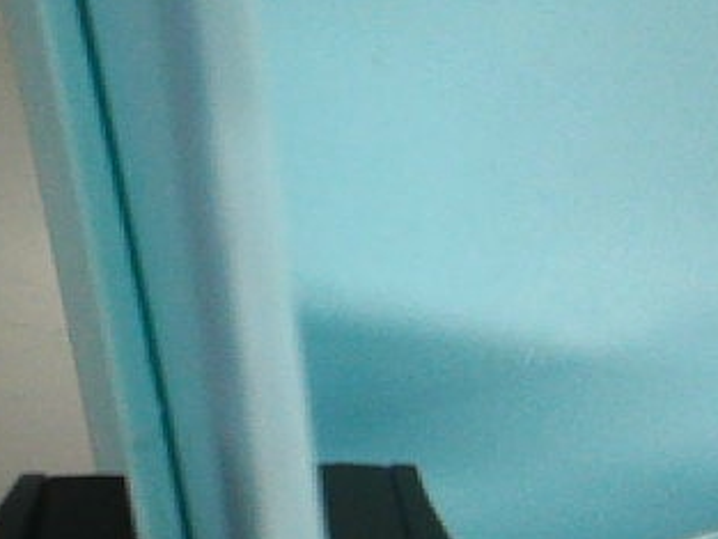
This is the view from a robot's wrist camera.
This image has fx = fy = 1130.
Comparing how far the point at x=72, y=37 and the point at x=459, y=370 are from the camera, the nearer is the point at x=72, y=37.
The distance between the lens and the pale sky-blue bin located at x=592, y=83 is 18 cm.
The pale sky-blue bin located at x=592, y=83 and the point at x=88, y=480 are 11 cm apart.
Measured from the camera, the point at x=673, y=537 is 23 cm away.
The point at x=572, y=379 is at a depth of 20 cm.
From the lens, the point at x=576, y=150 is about 18 cm away.
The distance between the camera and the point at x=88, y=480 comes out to 10 cm.
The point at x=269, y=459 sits 7 cm from the camera.
